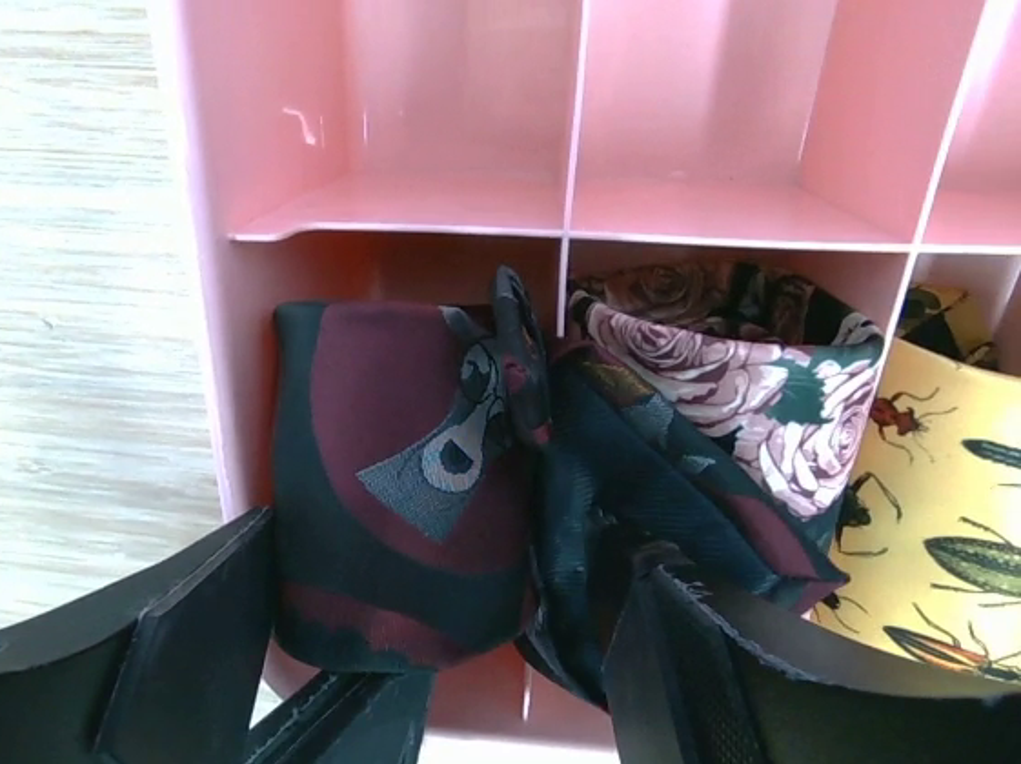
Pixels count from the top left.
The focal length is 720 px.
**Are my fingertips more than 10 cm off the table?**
No.

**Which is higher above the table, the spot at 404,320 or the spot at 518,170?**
The spot at 404,320.

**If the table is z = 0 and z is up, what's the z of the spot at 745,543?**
10.2 cm.

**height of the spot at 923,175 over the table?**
6.3 cm.

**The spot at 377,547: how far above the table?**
9.9 cm.

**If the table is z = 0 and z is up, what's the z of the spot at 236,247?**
7.8 cm.

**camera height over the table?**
19.7 cm.

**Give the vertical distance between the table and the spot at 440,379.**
8.4 cm.

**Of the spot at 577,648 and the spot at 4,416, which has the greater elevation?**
The spot at 577,648.

